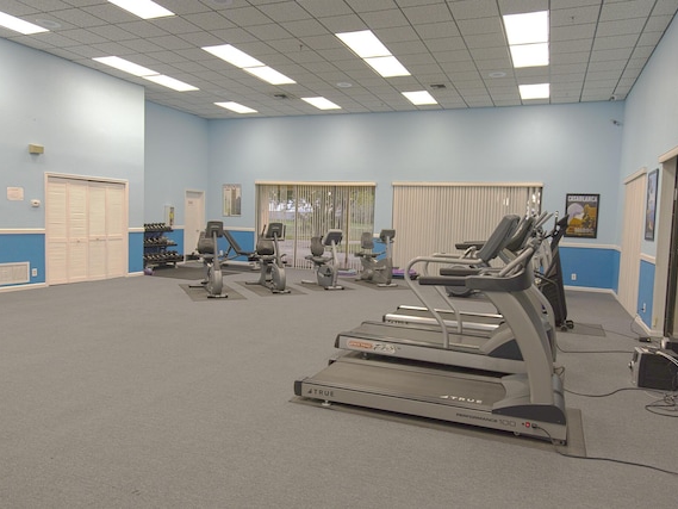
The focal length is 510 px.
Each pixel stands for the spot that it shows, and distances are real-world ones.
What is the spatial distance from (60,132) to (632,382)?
9.27m

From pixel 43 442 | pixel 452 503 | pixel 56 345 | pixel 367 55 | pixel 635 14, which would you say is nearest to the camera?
pixel 452 503

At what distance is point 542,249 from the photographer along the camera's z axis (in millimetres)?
6156

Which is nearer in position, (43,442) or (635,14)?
(43,442)

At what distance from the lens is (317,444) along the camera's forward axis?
304 cm

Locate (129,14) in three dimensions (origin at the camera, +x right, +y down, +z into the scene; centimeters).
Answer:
(-279, -319, 681)

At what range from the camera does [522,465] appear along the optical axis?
2838 mm

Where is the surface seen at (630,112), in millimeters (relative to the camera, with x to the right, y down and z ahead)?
(5359, -2602, 9162)

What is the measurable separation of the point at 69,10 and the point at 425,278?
6296 mm

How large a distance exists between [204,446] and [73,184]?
783 centimetres

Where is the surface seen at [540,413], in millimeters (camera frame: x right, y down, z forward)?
(1244, 978, 3096)

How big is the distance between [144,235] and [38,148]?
336 cm

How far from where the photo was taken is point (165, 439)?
3.06 m

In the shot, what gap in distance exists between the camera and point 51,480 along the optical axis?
8.39 feet

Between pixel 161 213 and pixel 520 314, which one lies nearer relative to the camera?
pixel 520 314

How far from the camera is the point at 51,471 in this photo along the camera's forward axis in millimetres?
2650

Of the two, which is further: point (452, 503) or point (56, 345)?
point (56, 345)

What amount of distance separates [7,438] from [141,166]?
27.9 ft

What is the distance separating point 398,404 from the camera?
11.2 ft

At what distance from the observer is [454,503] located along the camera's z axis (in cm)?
243

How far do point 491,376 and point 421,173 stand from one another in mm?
8109

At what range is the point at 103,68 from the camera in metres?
9.40

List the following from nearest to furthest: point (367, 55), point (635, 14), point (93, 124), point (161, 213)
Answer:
point (635, 14) < point (367, 55) < point (93, 124) < point (161, 213)
